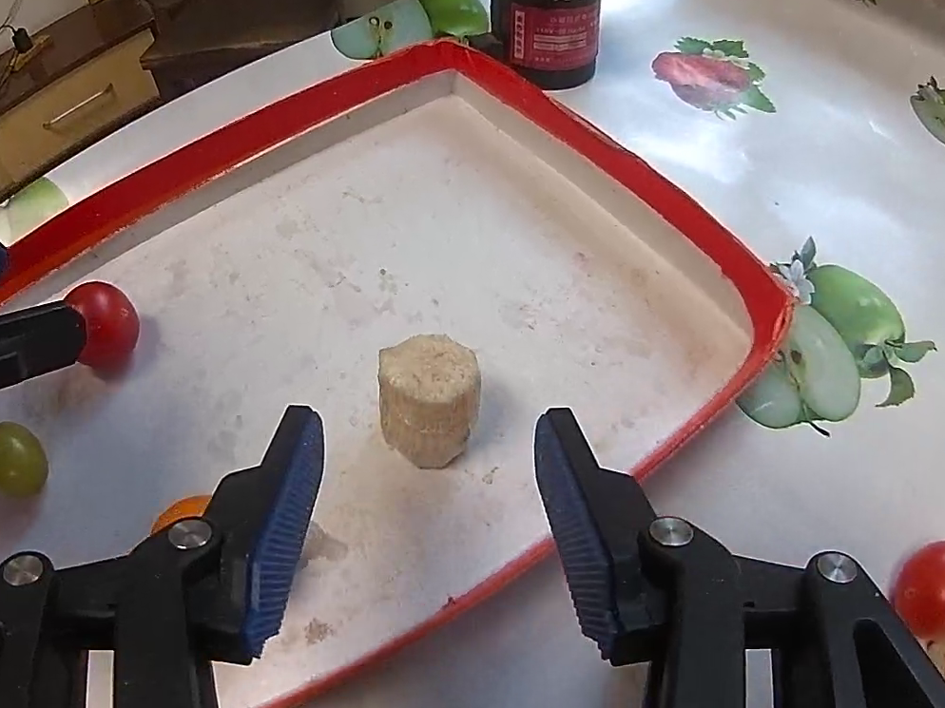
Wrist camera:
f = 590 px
What does the beige chunk measure across?
Answer: Approximately 2.7 cm.
In this picture, how far from the camera is the beige chunk?
Answer: That's 14.6 cm.
